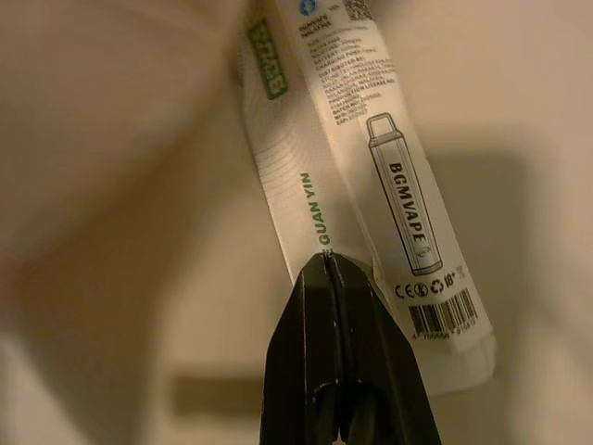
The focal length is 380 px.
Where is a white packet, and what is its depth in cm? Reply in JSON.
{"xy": [348, 183], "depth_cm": 10.2}
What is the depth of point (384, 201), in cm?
10.0
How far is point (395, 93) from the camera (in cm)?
10.7
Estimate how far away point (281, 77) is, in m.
0.11
